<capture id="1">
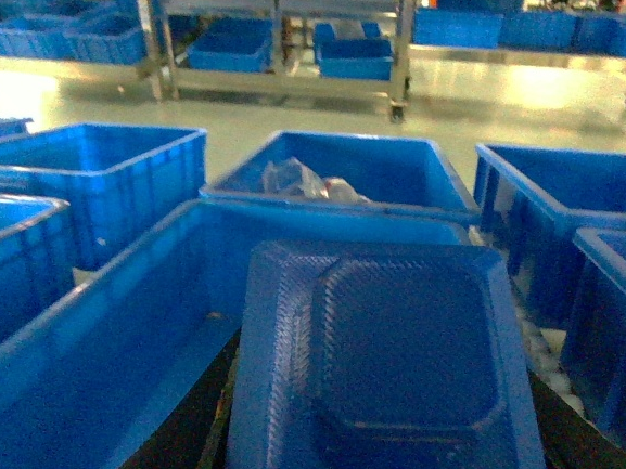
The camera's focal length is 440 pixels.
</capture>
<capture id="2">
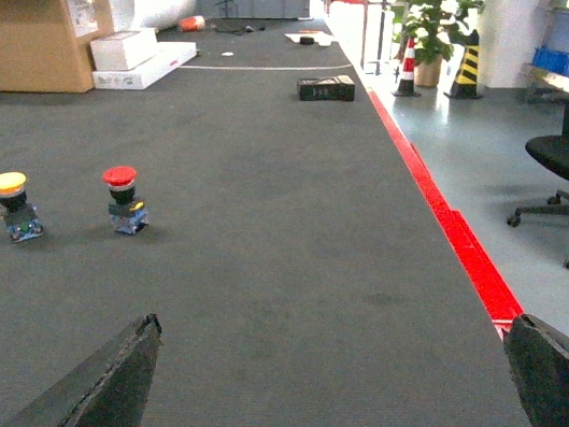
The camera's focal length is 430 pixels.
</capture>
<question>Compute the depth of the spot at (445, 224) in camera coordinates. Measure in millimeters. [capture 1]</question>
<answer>493</answer>
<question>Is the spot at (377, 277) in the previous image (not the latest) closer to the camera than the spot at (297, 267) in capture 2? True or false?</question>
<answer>True</answer>
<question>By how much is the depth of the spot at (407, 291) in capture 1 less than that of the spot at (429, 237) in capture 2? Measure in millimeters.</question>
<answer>485</answer>
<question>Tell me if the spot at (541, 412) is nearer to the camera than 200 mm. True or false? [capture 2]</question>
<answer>True</answer>
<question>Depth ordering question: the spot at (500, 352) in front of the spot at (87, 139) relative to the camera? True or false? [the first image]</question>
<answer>True</answer>
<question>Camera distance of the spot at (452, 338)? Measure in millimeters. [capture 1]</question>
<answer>64</answer>
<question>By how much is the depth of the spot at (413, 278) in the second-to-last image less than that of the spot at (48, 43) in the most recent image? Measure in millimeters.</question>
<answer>1045</answer>
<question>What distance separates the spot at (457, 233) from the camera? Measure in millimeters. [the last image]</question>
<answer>563</answer>
